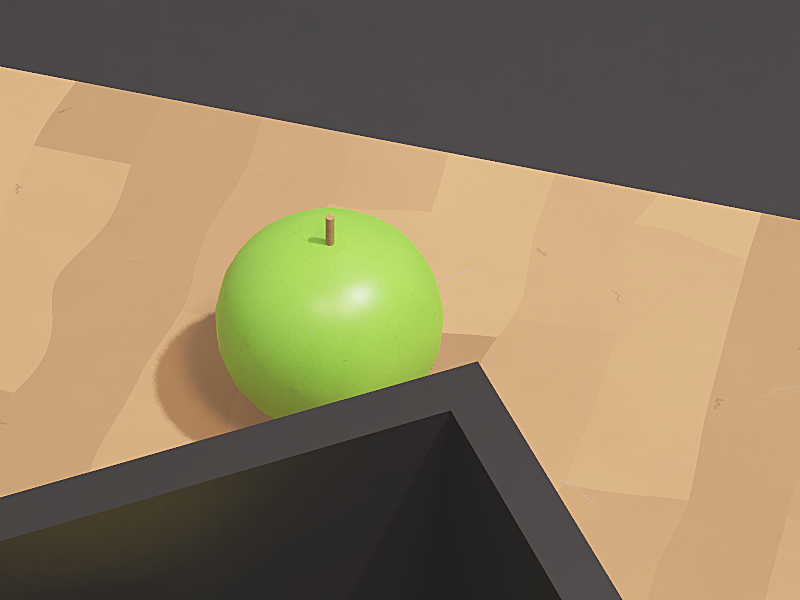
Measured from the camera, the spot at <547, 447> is 29.7 inches away.
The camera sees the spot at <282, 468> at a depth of 23.1 inches.
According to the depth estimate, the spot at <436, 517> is 24.5 inches from the camera.
